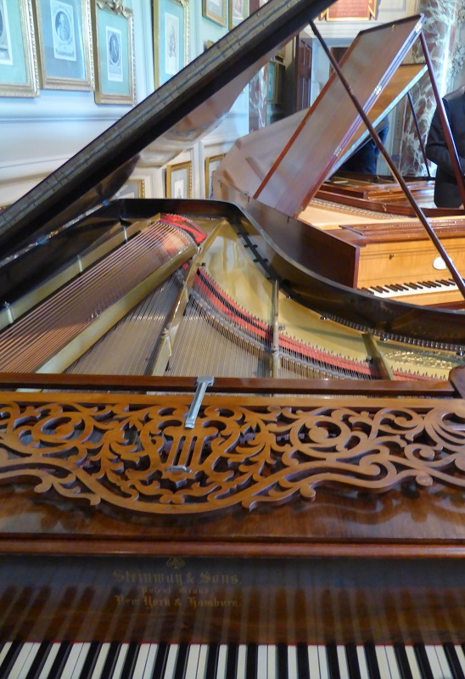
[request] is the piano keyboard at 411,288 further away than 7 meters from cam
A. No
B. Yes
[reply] A
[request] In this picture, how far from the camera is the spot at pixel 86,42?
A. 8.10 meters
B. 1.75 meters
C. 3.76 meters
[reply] C
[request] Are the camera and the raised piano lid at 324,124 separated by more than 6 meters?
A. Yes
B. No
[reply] B
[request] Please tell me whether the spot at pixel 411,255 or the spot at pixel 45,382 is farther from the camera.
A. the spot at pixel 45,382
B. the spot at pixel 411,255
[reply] B
